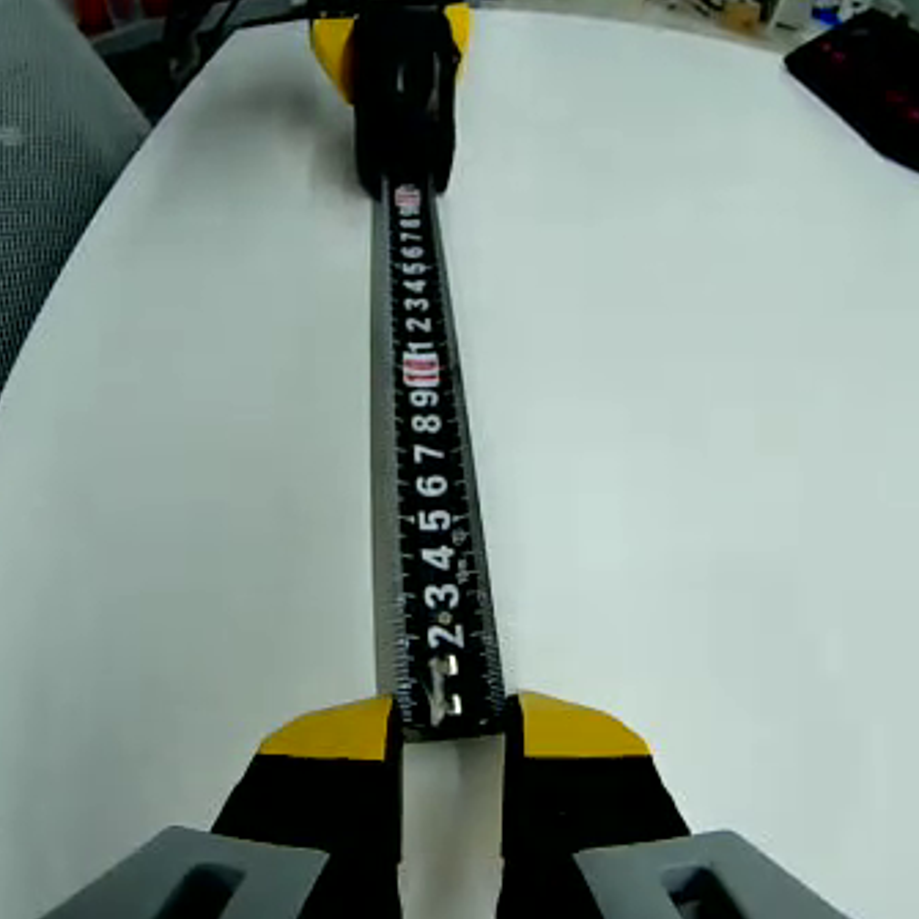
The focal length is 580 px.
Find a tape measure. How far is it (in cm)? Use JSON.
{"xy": [437, 643], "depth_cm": 12.4}
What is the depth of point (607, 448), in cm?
17.0
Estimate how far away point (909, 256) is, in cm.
25.4
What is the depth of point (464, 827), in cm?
10.8
